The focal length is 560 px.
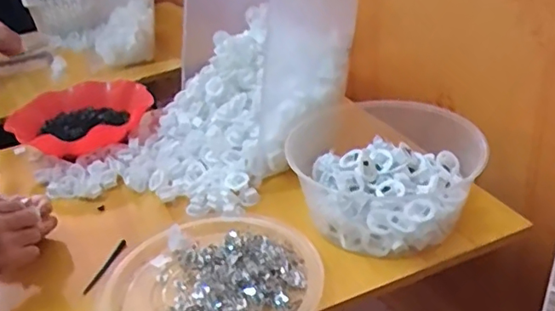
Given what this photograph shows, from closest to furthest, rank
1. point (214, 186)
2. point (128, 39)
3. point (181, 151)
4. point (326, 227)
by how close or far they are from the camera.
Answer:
point (326, 227), point (214, 186), point (181, 151), point (128, 39)

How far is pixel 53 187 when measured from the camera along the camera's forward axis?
2.651 ft

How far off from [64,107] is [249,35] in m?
0.366

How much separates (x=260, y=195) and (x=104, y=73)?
0.750 m

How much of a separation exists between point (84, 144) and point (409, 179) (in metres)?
0.500

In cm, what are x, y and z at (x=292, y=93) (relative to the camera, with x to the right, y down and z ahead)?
(2.2, -9.3, 82.7)

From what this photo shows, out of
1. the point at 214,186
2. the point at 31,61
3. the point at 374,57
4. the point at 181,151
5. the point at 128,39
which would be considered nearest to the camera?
the point at 214,186

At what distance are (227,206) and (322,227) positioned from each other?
0.146m

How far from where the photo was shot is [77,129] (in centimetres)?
97.6

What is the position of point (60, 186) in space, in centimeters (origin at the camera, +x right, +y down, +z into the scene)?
(-31.4, 4.5, 80.8)

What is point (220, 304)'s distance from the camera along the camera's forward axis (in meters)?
0.577

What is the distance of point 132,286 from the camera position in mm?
623

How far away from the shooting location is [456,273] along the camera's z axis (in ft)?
3.620

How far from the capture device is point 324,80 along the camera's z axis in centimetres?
83.8

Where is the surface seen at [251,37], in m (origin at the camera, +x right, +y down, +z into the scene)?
(-0.046, -0.210, 0.995)

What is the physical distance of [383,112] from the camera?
776mm

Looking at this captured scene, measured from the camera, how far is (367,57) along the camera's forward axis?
3.412 ft

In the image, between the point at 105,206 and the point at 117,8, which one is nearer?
the point at 105,206

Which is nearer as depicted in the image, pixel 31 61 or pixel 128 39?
pixel 31 61

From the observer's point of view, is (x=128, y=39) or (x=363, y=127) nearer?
(x=363, y=127)

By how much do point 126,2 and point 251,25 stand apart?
0.962 m

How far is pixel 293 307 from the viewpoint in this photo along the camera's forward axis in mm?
575

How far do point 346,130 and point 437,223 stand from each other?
8.09 inches
